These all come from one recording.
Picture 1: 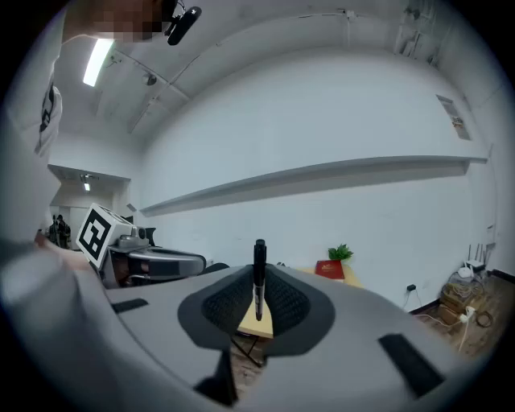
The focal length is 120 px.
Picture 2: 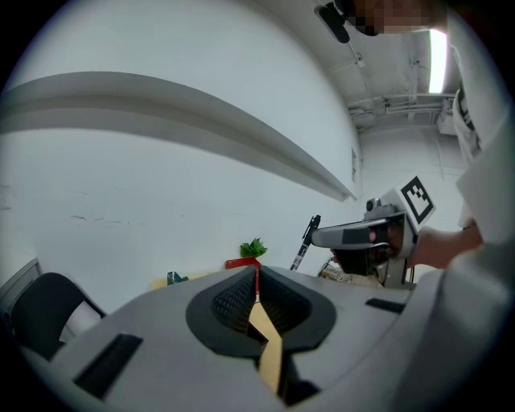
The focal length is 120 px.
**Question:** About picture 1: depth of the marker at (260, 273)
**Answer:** 4.3 inches

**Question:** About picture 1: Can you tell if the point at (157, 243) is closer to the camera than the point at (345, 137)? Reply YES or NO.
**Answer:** NO

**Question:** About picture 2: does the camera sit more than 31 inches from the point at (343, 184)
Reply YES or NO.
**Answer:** YES

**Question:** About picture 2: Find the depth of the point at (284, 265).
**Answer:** 38.3 inches

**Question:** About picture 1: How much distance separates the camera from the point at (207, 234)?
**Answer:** 51.3 inches

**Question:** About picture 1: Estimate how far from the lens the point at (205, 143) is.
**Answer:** 46.8 inches

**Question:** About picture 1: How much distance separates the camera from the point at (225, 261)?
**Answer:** 47.0 inches

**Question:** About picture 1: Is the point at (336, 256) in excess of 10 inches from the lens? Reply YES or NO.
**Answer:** YES

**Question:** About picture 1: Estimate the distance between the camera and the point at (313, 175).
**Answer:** 36.1 inches

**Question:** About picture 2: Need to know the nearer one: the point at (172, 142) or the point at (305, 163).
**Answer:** the point at (172, 142)

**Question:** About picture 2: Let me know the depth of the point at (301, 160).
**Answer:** 33.8 inches

